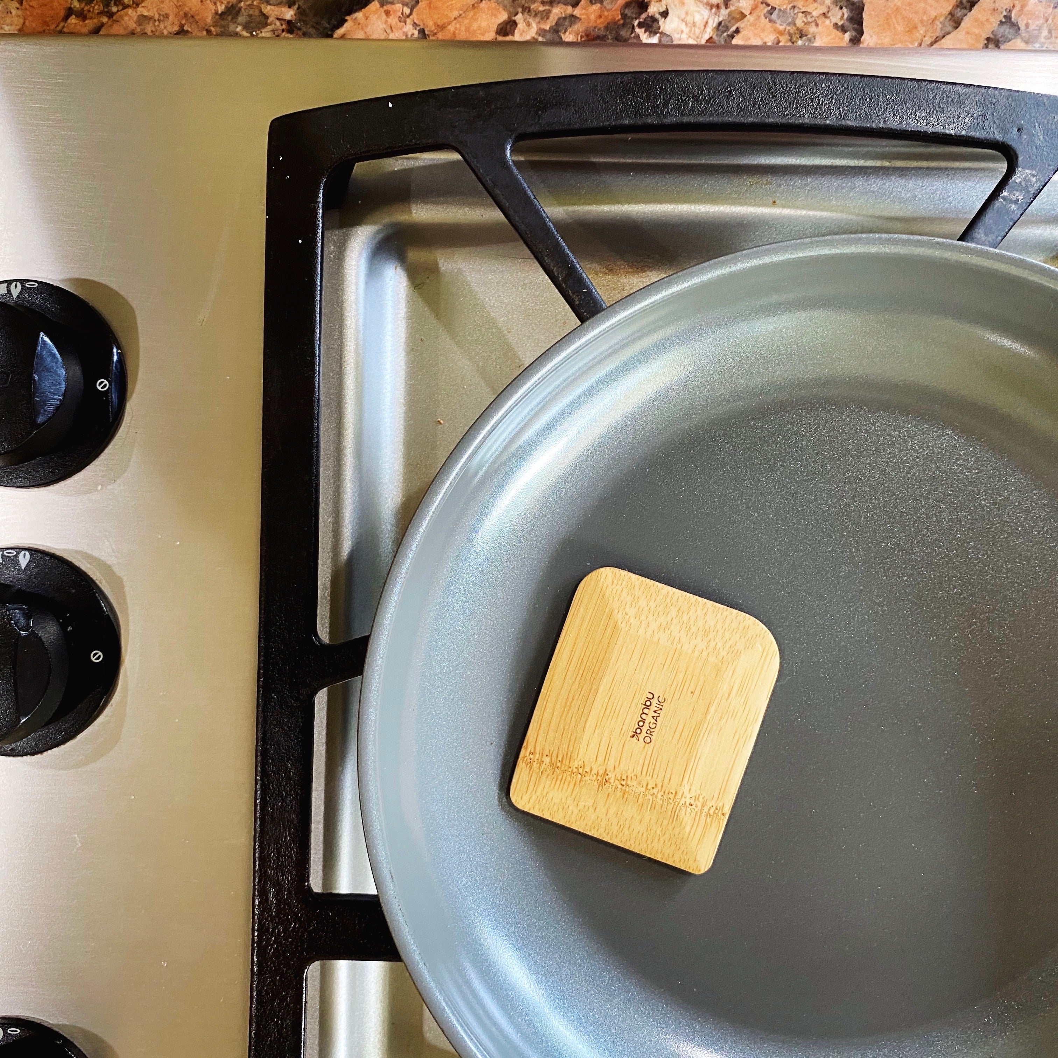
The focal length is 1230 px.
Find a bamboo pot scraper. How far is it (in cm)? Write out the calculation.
Location: (647, 717)
Edges: (613, 842), (680, 592)
Apparent size = √((680 − 613)² + (842 − 592)²) = 259 px
Real size ≈ 7.4 cm
Distance from the camera = focal length × real size / apparent size = 1230 × 7.4 / 259 = 35.1 cm
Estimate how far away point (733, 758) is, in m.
0.350
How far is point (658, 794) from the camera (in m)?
0.351
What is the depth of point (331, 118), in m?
0.355
